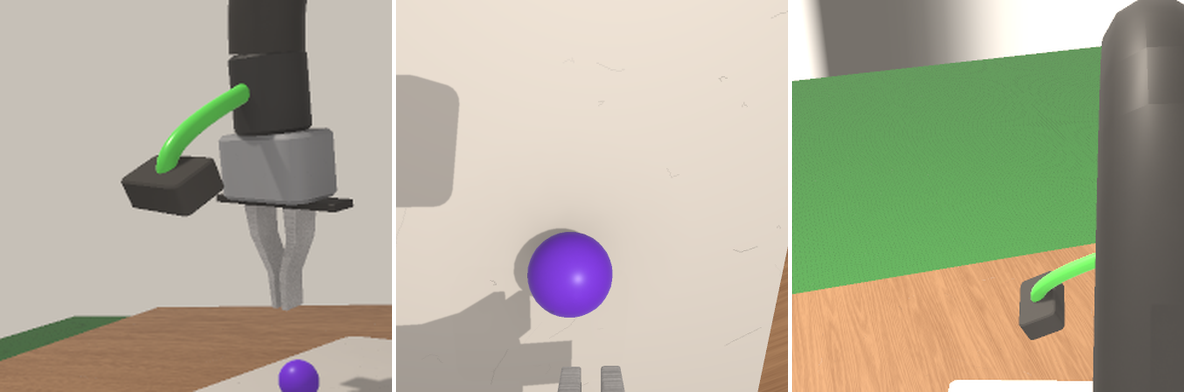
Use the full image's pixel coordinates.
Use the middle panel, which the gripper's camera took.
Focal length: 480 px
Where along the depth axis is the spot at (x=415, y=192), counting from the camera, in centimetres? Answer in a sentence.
The spot at (x=415, y=192) has a depth from the camera of 18.3 centimetres.
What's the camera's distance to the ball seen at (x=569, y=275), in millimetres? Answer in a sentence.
Measured from the camera, the ball seen at (x=569, y=275) is 173 millimetres away.
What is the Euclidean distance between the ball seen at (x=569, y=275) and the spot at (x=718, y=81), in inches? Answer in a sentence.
The distance separating the ball seen at (x=569, y=275) and the spot at (x=718, y=81) is roughly 3.6 inches.
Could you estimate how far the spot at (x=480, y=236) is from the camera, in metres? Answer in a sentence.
The depth of the spot at (x=480, y=236) is 0.195 metres.
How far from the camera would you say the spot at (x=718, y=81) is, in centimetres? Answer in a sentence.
The spot at (x=718, y=81) sits 18.0 centimetres from the camera.
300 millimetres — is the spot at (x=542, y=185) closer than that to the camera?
Yes.
